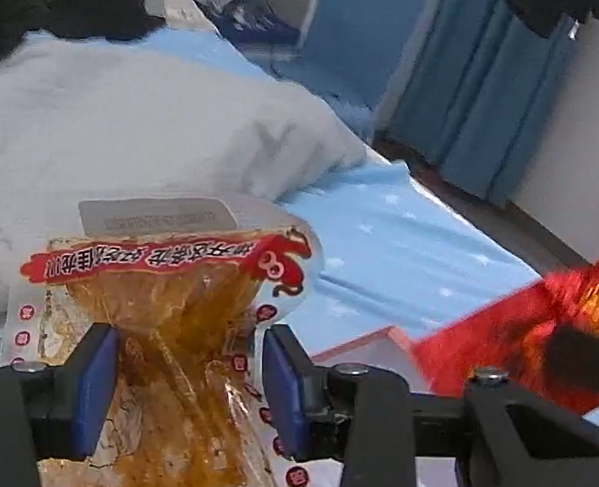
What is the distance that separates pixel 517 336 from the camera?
0.199 m

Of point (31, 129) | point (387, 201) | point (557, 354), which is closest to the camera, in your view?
point (557, 354)

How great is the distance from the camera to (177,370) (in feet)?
0.452

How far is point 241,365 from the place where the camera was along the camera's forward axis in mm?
143

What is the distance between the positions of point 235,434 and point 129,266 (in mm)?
46

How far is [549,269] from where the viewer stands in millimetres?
2307

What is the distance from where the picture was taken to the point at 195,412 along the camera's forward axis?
0.446 ft

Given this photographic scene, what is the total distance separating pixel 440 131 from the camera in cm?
259.0

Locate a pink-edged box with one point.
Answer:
(369, 351)

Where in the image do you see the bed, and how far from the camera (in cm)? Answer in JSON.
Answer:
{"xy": [403, 246], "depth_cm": 93.5}

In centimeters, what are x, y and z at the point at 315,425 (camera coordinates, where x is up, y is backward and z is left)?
(-3.0, -10.1, -0.3)

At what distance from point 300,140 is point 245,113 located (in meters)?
0.107

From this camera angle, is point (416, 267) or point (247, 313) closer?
point (247, 313)

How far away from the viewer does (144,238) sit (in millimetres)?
144

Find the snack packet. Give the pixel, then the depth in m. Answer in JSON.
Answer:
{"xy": [172, 338], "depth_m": 0.139}

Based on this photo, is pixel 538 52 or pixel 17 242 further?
pixel 538 52

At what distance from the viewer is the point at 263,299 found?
14.8cm

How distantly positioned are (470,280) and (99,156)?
0.562 metres

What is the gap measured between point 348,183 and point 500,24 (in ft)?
5.257

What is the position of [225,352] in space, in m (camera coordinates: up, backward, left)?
(-0.025, -0.143, 0.016)
